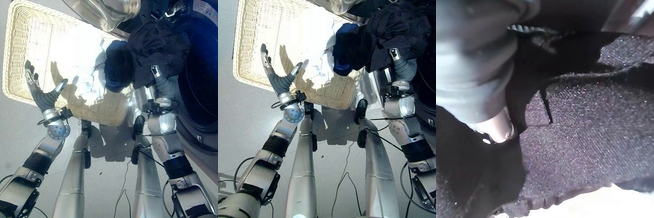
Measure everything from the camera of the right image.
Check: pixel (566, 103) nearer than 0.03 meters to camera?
no
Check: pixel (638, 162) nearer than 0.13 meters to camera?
yes
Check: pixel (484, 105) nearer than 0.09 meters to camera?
yes
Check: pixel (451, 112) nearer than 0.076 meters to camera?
yes
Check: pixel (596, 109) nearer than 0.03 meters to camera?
no
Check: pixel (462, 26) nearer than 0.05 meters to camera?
yes
